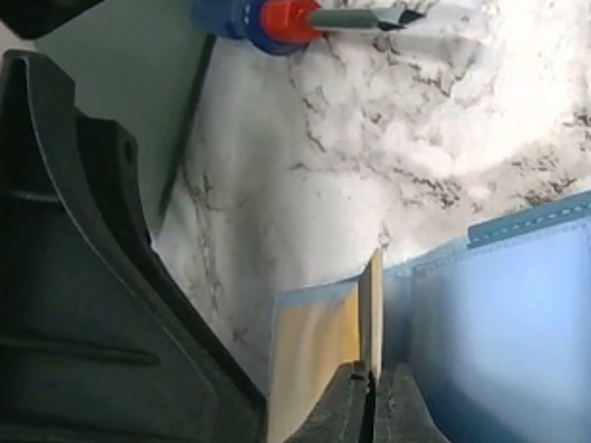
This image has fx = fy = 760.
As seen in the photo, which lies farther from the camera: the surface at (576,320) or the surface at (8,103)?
surface at (8,103)
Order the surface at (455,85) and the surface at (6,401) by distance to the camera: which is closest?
surface at (455,85)
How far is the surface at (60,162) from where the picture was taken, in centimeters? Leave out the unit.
21.2
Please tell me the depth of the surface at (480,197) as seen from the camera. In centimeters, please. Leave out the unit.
16.0
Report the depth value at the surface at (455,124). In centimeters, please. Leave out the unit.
17.4
